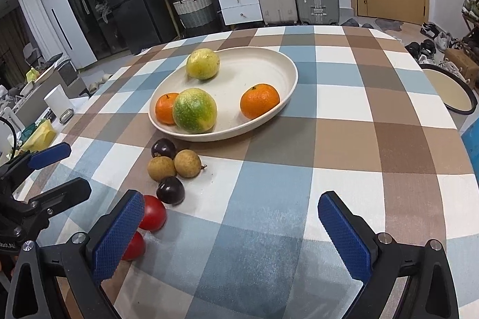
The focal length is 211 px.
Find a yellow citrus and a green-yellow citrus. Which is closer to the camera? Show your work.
Yellow citrus: pixel (203, 63), depth ~ 31.0 cm
Green-yellow citrus: pixel (194, 111), depth ~ 22.0 cm
Comparison: 22.0 < 31.0
Closer to the camera: green-yellow citrus
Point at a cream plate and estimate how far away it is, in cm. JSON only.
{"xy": [256, 62], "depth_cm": 33.5}
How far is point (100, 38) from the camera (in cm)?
240.9
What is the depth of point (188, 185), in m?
0.207
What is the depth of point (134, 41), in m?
2.219
